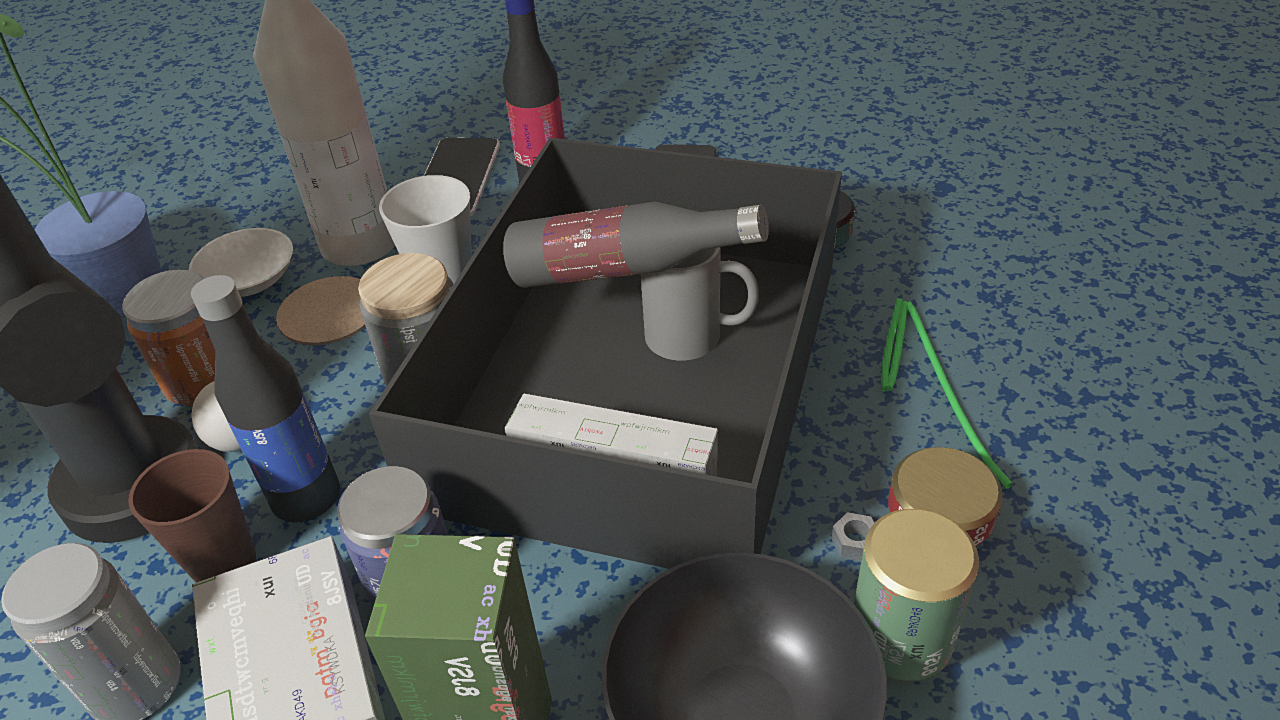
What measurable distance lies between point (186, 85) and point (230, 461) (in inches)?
29.56

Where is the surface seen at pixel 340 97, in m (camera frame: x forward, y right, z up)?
(0.979, -0.290, 0.254)

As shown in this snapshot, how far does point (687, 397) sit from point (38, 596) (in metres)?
0.53

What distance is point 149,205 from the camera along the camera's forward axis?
120.7 cm

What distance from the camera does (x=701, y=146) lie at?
4.005 ft

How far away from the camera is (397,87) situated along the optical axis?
138.3 cm

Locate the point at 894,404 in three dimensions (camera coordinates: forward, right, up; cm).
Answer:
(91.2, 23.0, -4.0)

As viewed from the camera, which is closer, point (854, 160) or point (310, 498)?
point (310, 498)

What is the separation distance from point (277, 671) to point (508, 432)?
0.768 feet

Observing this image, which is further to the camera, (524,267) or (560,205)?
(560,205)

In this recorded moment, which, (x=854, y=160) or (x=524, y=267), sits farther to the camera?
(x=854, y=160)

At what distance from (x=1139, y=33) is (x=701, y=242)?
90.4cm

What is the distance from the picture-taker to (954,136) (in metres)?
1.22

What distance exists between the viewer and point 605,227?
0.85 meters

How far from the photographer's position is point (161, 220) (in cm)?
118.3

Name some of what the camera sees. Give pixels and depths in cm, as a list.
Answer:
- coaster [322,311]: 104.2 cm

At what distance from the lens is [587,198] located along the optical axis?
107.8 centimetres

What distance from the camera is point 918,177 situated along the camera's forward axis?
3.821 ft
